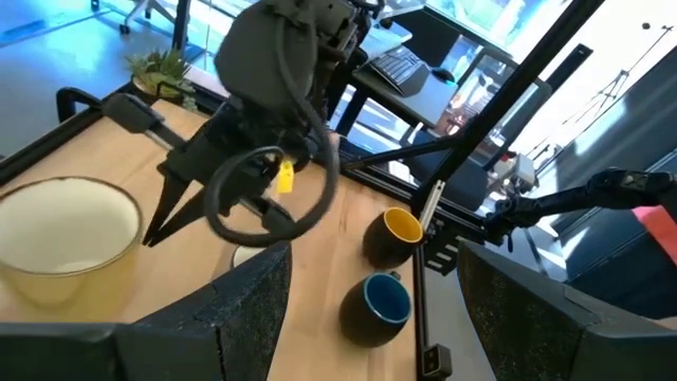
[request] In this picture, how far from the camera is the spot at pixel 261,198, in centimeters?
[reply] about 32.8 cm
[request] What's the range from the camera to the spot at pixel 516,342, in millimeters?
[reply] about 75 mm
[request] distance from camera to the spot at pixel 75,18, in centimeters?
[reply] about 228.1 cm
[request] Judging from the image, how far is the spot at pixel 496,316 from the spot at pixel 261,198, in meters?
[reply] about 0.272 m
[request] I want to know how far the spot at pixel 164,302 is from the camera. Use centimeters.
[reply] about 49.5 cm
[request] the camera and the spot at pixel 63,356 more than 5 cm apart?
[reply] no
